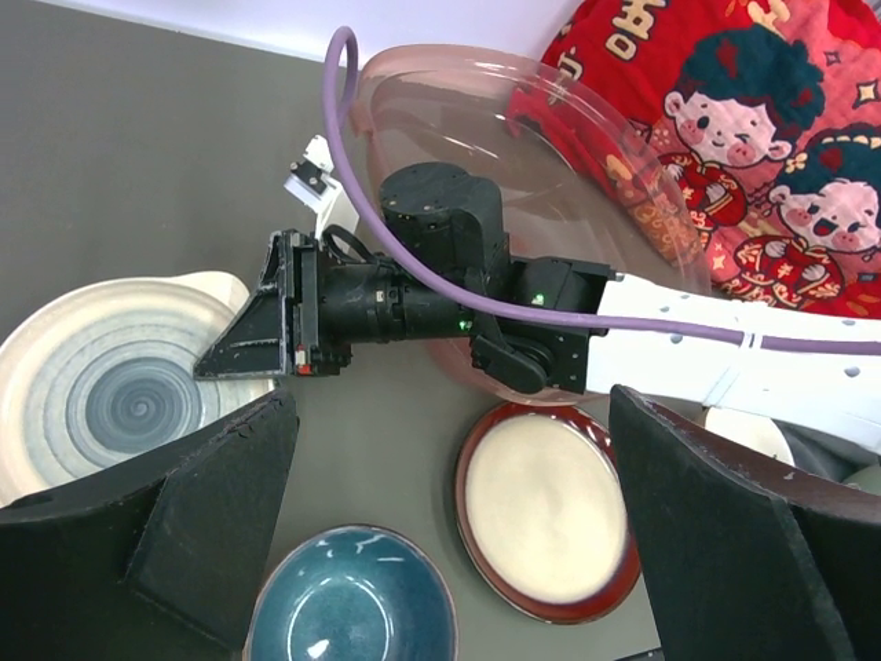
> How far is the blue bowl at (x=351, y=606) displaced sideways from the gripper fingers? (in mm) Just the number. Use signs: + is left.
73
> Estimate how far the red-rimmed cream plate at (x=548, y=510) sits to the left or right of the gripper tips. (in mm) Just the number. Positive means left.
-91
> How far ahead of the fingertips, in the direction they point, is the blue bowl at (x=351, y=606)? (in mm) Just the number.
18
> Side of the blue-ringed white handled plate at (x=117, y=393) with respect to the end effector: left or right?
left
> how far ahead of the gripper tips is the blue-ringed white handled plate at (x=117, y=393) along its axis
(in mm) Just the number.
127
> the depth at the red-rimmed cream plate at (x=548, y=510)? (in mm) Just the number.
495
